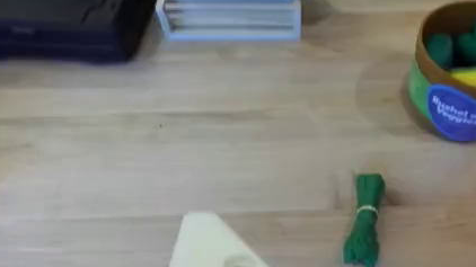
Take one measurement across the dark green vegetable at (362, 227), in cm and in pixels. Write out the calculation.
Physical size ≈ 9.3 cm
Edge pixels: (360, 265), (367, 173)
Size in pixels = √((367 - 360)² + (265 - 173)²) = 92 px
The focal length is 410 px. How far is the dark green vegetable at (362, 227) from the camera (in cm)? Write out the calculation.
Distance = focal length · physical size / size in pixels = 410 · 9.3 / 92 = 41.4 cm
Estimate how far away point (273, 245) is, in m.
0.40
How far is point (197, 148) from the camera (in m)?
0.46
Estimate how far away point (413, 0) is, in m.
0.61
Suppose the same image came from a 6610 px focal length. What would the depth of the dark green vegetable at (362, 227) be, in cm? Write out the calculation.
Distance = focal length · physical size / size in pixels = 6610 · 9.3 / 92 = 668.2 cm
